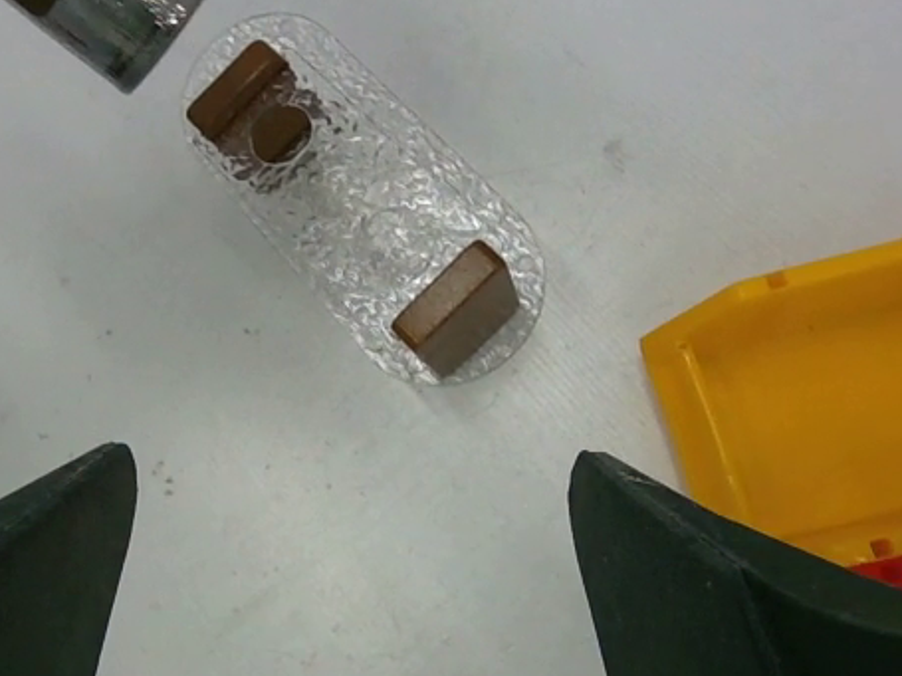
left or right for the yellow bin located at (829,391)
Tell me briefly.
My answer: right.

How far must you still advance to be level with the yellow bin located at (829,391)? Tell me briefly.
15.5cm in the pointing direction.

